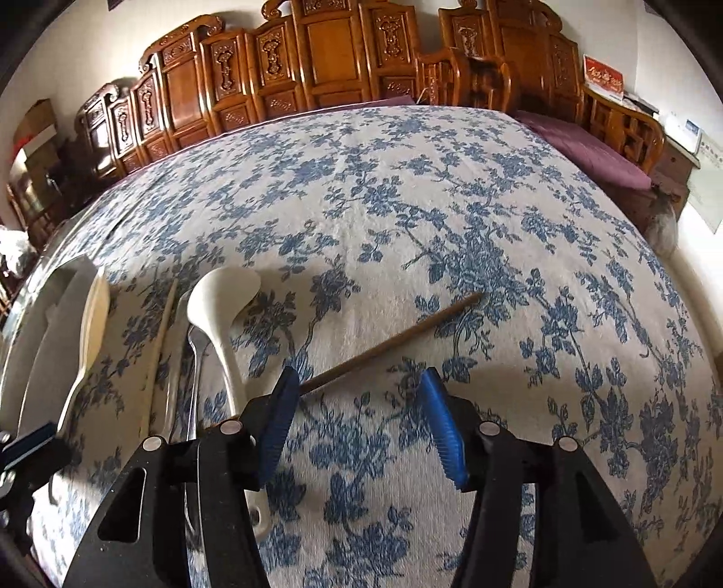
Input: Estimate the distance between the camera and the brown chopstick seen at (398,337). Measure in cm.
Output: About 14.4 cm from the camera.
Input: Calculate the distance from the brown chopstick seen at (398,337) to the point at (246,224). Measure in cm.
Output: 17.3 cm or so.
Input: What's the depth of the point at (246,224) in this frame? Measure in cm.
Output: The depth is 22.8 cm.
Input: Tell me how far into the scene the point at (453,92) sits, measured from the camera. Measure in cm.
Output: I'd estimate 51.3 cm.
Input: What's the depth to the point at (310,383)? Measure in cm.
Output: It's roughly 13.4 cm from the lens.
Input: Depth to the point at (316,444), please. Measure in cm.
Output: The camera is 11.5 cm from the point at (316,444).
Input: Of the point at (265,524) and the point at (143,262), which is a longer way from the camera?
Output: The point at (143,262).
